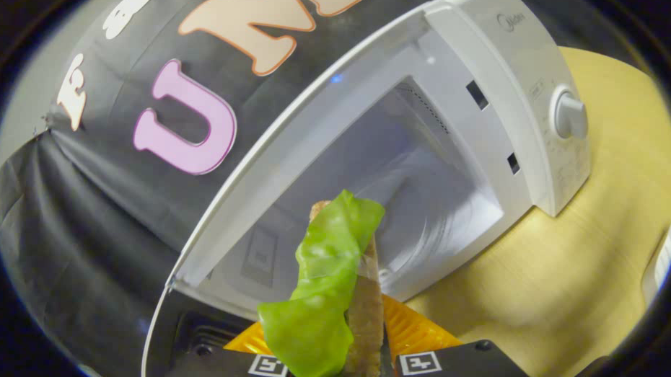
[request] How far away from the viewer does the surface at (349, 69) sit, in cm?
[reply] approx. 11.4 centimeters
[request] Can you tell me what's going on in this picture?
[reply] A gripper holds a green, lettuce-like leaf and something brownish in front of an open white microwave, with a dark cloth decorated with colorful letters in the background.
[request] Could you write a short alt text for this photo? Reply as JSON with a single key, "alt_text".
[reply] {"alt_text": "A gripper holding a green leafy item in front of an open white microwave on a table"}
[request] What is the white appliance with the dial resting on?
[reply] A light yellow wooden-looking tabletop
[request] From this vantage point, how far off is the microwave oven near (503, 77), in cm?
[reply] approx. 9.6 centimeters
